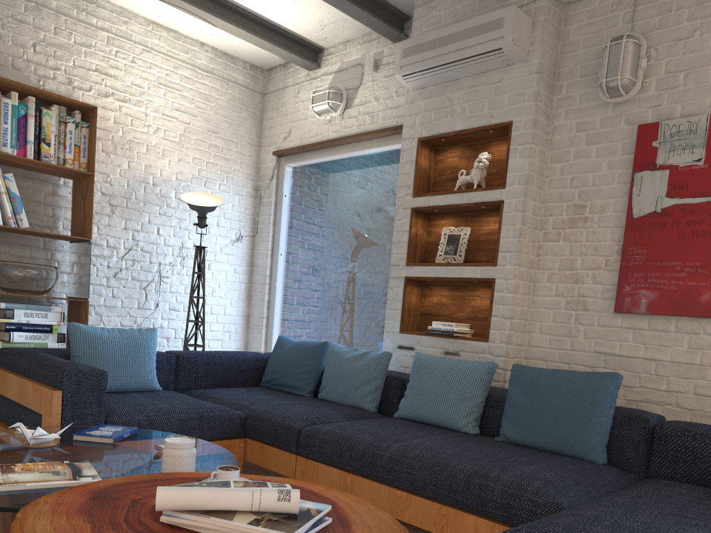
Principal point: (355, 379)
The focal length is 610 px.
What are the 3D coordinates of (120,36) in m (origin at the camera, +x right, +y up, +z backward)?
(-1.70, 2.48, -4.37)

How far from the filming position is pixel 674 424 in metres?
2.62

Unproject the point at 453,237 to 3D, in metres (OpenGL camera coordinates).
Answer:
(0.62, 0.90, -3.81)

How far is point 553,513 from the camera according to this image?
83.9 inches

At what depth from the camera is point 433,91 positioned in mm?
3787

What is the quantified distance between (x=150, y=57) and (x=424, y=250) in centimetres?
258

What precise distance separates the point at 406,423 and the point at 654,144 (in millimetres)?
1877

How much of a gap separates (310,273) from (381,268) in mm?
800

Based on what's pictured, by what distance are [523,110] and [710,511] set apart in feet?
7.75

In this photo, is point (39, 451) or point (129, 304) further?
point (129, 304)

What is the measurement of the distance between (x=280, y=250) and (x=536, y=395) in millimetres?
3054

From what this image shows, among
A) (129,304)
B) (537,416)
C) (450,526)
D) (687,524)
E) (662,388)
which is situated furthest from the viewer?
(129,304)

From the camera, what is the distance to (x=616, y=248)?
125 inches

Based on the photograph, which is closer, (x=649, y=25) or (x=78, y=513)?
(x=78, y=513)

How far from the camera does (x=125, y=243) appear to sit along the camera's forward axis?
15.1 feet

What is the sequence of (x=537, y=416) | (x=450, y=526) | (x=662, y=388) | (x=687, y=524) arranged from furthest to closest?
(x=662, y=388)
(x=537, y=416)
(x=450, y=526)
(x=687, y=524)

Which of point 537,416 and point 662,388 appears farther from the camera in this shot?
point 662,388

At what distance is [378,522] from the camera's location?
5.15 feet

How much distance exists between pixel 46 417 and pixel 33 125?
2.12 m

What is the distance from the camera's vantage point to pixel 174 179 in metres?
4.81

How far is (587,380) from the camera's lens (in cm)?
274

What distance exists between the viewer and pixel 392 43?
13.9 feet

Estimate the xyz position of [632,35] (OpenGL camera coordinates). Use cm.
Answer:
(138, 171, -301)
